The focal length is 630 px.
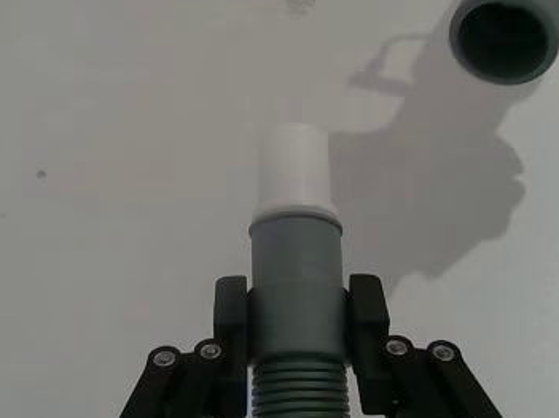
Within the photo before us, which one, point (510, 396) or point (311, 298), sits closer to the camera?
point (311, 298)

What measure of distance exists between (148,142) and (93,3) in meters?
0.13

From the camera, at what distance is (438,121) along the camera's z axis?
33.4cm

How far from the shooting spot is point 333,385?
0.14 m

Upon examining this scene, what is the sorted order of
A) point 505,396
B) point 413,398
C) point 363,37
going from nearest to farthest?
point 413,398
point 505,396
point 363,37

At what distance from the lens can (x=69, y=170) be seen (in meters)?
0.32

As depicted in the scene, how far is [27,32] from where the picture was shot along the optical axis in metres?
0.39

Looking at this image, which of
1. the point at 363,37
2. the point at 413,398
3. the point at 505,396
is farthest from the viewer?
the point at 363,37

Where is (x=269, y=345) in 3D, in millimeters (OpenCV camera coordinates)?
(-2, 32, 148)

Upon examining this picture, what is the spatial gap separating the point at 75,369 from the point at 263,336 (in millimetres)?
134

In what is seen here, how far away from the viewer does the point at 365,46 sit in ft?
1.22

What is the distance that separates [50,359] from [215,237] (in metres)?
0.09

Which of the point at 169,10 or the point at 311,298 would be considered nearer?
the point at 311,298

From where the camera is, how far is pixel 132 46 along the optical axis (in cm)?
37.6

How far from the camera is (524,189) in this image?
1.000ft

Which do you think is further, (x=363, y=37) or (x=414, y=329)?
(x=363, y=37)

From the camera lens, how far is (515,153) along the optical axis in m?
0.32

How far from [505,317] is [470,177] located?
77 millimetres

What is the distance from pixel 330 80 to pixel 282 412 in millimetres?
246

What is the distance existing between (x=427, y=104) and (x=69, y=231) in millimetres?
197

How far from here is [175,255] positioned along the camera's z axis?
0.935 ft

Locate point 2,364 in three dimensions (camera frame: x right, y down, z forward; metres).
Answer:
(-0.114, 0.064, 0.253)

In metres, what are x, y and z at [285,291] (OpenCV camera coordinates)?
(0.002, 0.020, 0.152)
